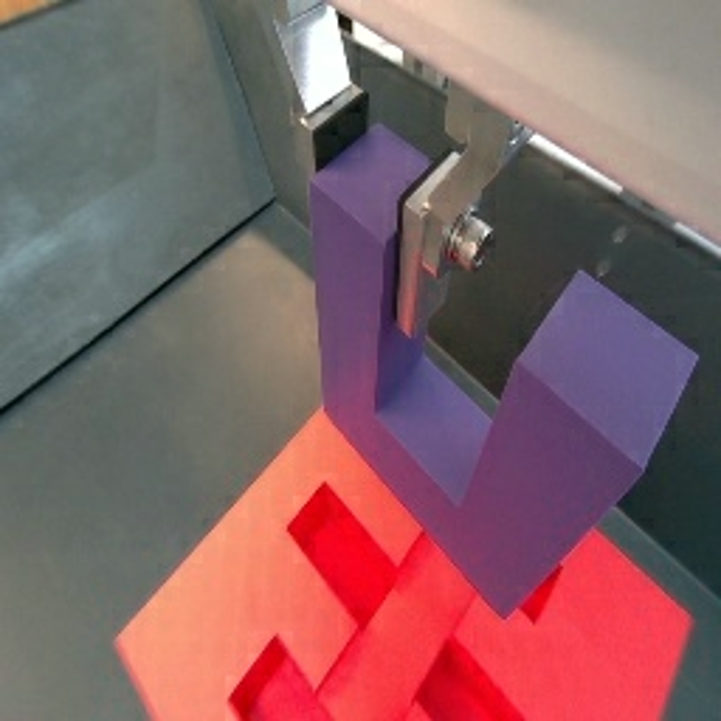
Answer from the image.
distance camera the red board @ (212, 606)
(A) 2.7 inches
(B) 18.7 inches
(C) 5.2 inches
(D) 9.8 inches
D
i need the depth for the surface at (322, 671)
(A) 4.5 inches
(B) 9.2 inches
(C) 18.9 inches
(D) 2.2 inches
B
From the camera, how far is the surface at (54, 660)?
(A) 7.5 inches
(B) 11.2 inches
(C) 16.8 inches
(D) 5.0 inches
B
Estimate how far from the lens the surface at (38, 274) is.
(A) 1.5 inches
(B) 6.9 inches
(C) 3.2 inches
(D) 15.1 inches
D
Estimate the extra distance from the camera to the surface at (173, 223) compared with the surface at (305, 550).
(A) 5.2 inches
(B) 24.6 inches
(C) 8.7 inches
(D) 14.7 inches
A
What depth would a depth sensor at the camera report for the surface at (370, 536)?
(A) 10.7 inches
(B) 6.0 inches
A
